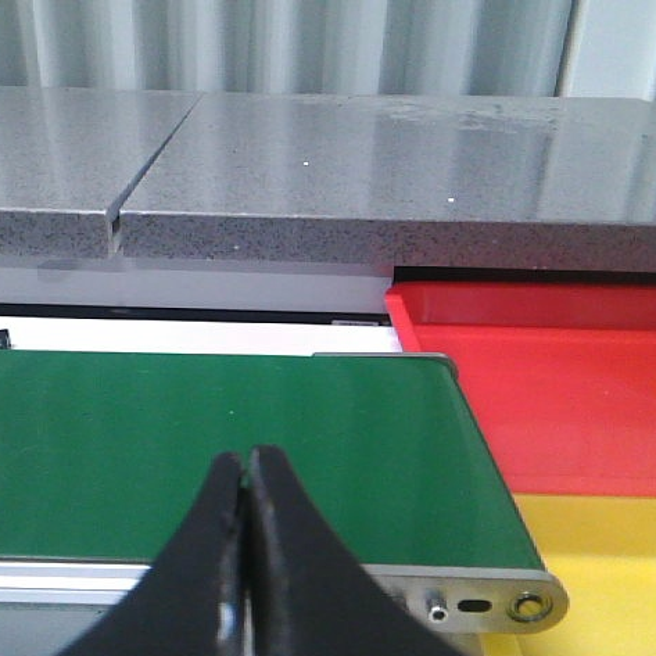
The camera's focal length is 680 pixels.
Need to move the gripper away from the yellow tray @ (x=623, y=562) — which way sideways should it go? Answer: left
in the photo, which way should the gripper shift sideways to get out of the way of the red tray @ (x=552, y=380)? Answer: left
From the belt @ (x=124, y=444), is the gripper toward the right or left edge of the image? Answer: right
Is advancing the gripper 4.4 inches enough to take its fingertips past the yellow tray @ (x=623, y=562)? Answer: No.
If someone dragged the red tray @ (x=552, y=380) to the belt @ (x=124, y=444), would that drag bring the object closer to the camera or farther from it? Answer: closer
